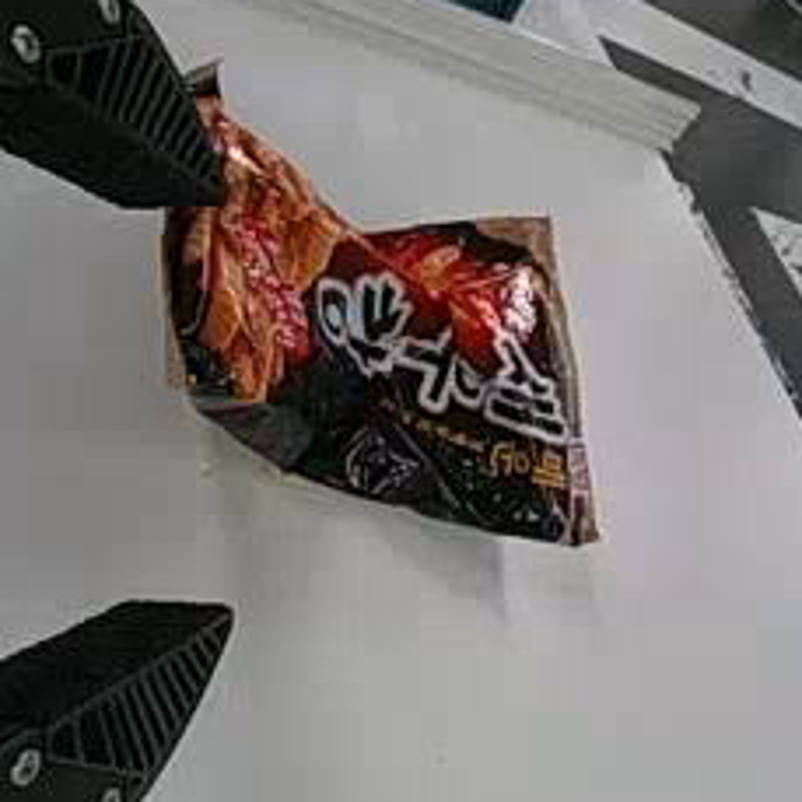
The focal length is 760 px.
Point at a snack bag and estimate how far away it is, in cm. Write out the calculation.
Pixel: (372, 341)
Edges: (167, 234), (580, 417)
Span in pixels = √((580 − 167)² + (417 − 234)²) = 452 px
Physical span ≈ 16.6 cm
Distance from the camera = focal length × physical span ÷ span in pixels = 760 × 16.6 ÷ 452 = 27.9 cm
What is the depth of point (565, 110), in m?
0.589
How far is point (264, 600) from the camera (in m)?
0.255
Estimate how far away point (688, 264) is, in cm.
56.0
